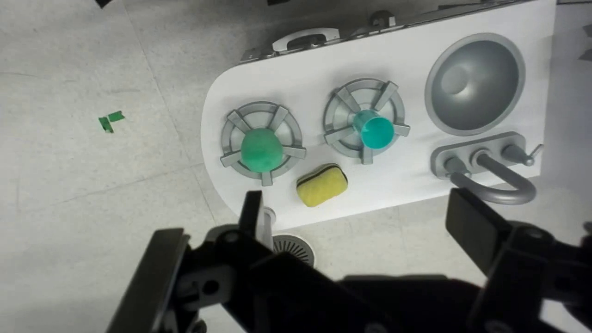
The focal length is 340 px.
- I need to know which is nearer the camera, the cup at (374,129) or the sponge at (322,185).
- The cup.
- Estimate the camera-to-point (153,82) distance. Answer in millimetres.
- Approx. 940 millimeters.
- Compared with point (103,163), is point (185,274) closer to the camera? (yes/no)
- Yes.
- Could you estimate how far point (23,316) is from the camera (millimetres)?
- Approx. 1225 millimeters.
